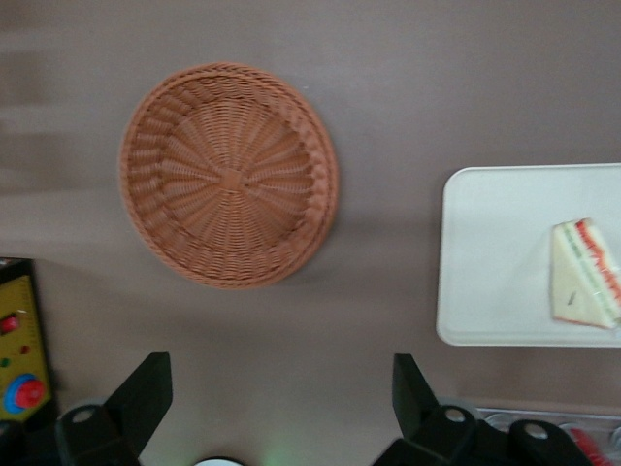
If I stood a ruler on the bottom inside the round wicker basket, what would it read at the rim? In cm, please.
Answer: approx. 4.4 centimetres
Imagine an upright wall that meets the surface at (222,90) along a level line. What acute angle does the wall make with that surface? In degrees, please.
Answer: approx. 29°
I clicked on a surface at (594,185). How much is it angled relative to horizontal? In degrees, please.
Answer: approx. 0°
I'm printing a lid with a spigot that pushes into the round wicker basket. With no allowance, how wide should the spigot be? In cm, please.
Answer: approx. 27.5 centimetres
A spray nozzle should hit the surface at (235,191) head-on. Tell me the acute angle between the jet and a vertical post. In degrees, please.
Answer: approx. 2°
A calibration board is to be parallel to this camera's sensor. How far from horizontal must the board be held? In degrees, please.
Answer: approx. 15°
